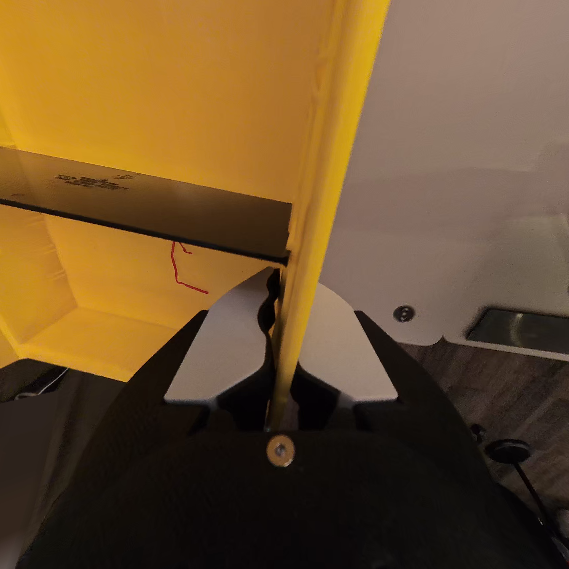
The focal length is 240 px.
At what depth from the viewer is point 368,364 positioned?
73mm

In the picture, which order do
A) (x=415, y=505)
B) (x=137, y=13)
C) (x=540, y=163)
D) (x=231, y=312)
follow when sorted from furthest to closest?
(x=540, y=163), (x=137, y=13), (x=231, y=312), (x=415, y=505)

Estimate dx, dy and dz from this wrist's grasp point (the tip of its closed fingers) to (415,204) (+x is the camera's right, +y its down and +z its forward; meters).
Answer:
(0.182, -0.103, 0.183)

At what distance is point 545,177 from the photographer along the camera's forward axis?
0.293m

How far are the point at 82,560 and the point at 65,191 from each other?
5.14 inches

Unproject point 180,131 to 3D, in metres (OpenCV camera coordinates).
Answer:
(-0.060, -0.089, 0.139)

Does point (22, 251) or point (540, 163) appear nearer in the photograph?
point (22, 251)

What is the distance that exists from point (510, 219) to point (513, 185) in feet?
0.151

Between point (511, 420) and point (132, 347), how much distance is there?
2128mm

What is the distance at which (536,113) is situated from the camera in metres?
0.266

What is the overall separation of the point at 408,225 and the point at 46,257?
1.310 ft

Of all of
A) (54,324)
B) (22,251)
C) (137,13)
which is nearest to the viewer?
(137,13)

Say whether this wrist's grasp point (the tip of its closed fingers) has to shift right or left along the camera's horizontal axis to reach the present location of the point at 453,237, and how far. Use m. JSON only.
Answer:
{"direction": "right", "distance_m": 0.244}

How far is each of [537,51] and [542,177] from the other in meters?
0.133

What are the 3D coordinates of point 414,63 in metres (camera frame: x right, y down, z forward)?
(0.142, -0.241, 0.261)

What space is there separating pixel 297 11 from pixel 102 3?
0.315ft

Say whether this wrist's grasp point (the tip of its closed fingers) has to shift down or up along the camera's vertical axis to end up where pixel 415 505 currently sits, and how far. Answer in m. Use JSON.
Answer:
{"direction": "down", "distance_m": 0.047}

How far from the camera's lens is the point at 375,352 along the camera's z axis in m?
0.078

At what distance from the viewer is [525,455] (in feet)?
5.067

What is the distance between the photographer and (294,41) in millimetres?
115

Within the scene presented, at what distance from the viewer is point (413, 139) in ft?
0.962

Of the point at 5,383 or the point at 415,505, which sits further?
the point at 5,383

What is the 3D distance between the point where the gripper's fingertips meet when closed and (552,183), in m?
0.385

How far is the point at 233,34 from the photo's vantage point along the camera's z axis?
11.7 centimetres

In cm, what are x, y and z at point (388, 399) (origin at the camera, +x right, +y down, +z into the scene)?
(2.8, 3.1, 6.4)

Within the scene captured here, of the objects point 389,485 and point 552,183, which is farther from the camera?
point 552,183

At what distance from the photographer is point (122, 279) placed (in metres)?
0.198
